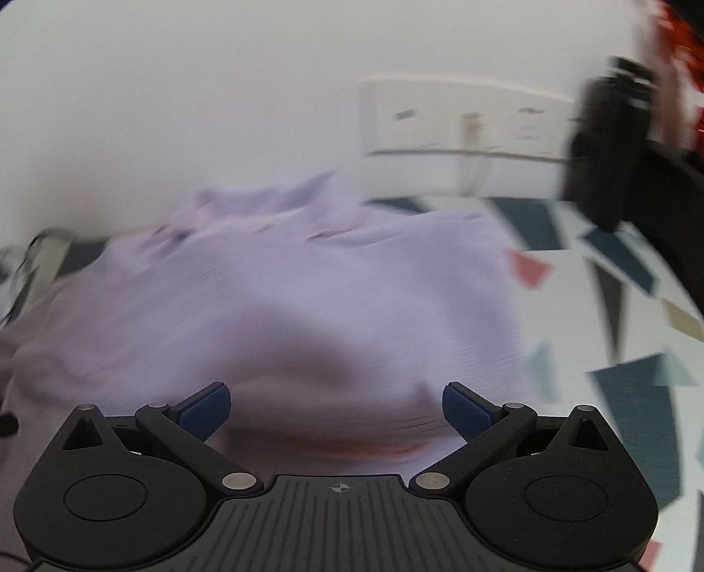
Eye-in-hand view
camera-to-white wall socket panel located at (462, 119) distance = 0.318 meters
the spot at pixel (586, 427) vs the spot at pixel (584, 240) farther = the spot at pixel (584, 240)
estimated depth of the spot at pixel (296, 25) = 0.240 meters
